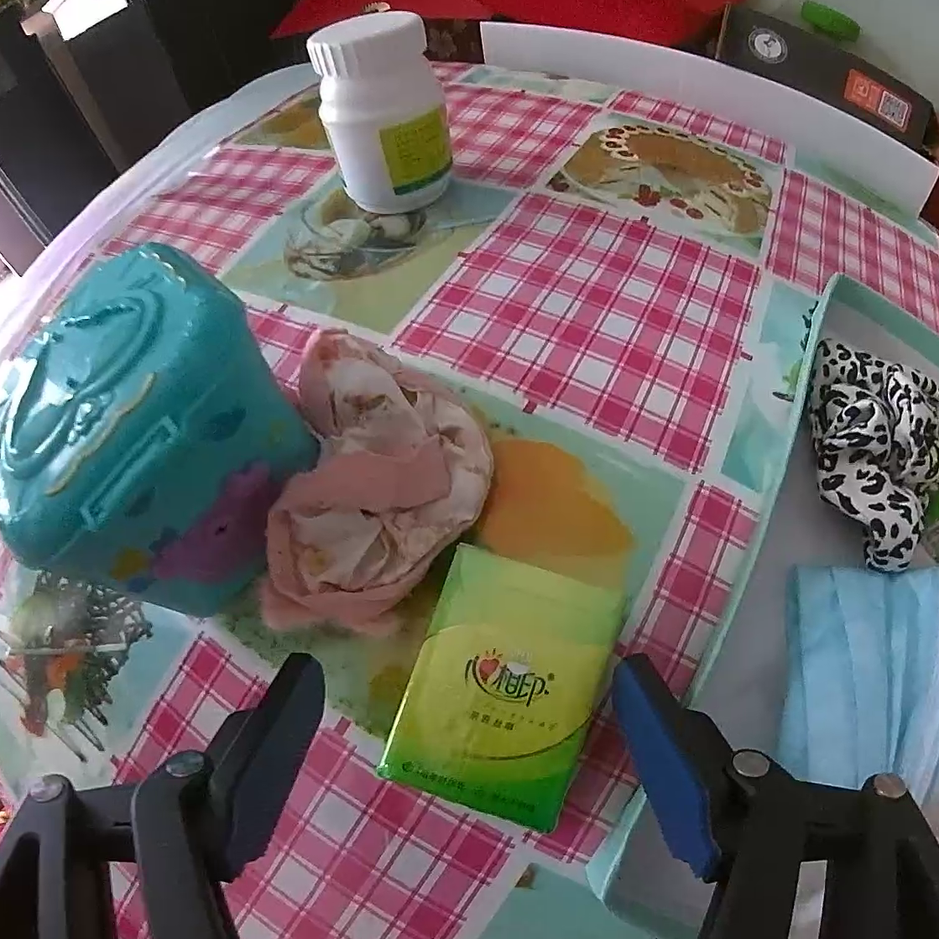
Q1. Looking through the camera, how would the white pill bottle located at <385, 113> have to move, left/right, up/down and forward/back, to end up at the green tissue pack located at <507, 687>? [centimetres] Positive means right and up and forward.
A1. (4.2, -20.5, -4.8)

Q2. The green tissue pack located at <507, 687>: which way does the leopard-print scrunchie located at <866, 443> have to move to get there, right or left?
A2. left

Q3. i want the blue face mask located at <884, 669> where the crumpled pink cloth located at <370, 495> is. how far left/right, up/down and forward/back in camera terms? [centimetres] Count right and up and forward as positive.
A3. (-12.8, 4.3, 3.5)

